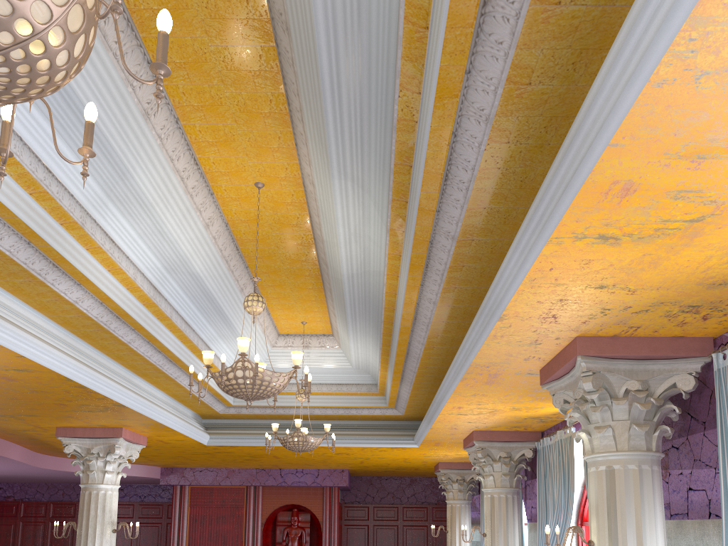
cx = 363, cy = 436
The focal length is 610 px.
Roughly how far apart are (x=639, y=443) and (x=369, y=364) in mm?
5795

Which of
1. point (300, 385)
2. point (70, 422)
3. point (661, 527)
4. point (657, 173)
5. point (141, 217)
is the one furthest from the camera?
point (300, 385)

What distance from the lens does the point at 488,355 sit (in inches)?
208

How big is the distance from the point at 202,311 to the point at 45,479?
38.6 feet

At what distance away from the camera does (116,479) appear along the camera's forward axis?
32.3 ft

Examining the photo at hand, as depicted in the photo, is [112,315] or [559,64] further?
[112,315]

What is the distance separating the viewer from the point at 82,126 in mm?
4163

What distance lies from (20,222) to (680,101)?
422 cm

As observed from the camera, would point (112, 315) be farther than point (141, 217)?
Yes

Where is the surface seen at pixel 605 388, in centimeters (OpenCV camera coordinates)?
(193, -39, 487)

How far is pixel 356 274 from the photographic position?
654 cm

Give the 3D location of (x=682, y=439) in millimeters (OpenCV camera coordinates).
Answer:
(2731, 26, 5227)

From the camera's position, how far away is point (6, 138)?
1.99m

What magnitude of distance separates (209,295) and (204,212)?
4.52ft

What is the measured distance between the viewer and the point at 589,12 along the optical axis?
2415 millimetres

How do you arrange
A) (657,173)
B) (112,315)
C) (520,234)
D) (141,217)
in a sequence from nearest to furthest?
(657,173)
(520,234)
(141,217)
(112,315)

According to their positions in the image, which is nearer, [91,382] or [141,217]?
[141,217]

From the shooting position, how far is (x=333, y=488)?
16403 mm

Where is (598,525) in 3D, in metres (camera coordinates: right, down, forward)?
(1.90, 0.72, 4.94)

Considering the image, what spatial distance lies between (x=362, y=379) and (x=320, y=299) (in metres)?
2.43

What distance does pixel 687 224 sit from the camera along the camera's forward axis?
2.97 m

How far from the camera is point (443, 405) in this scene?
24.7ft

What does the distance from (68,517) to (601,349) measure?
692 inches
